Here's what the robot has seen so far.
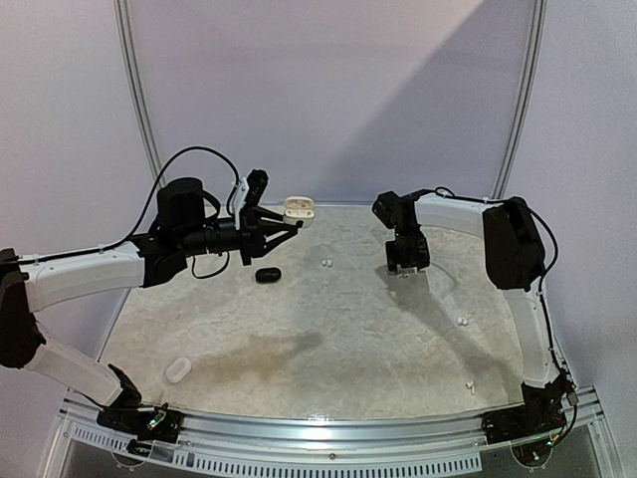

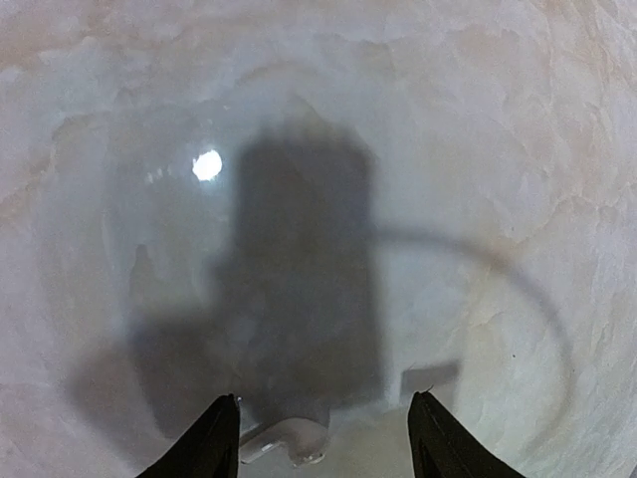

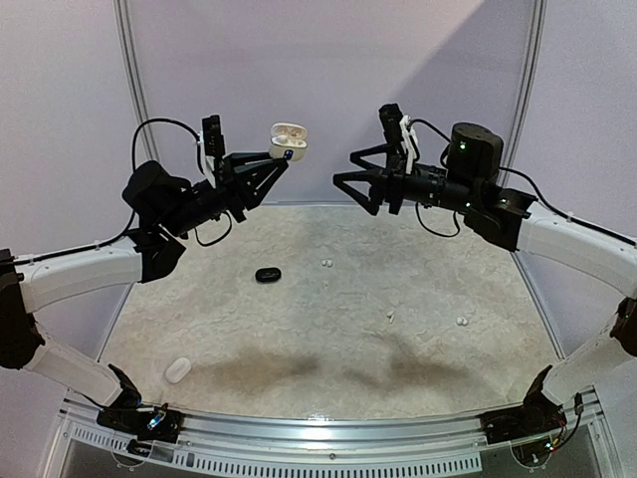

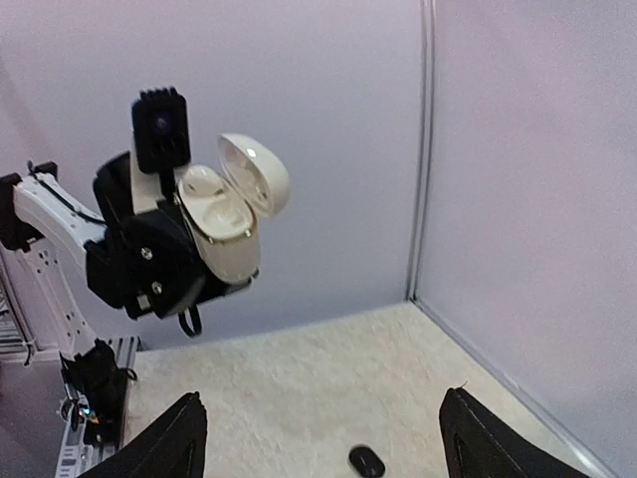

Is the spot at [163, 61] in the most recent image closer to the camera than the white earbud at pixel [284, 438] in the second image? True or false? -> false
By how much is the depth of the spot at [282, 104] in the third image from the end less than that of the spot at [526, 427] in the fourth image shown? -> 14.8 inches
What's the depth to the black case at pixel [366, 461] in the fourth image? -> 16.7 inches
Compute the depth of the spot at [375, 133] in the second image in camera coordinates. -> 3.6 inches
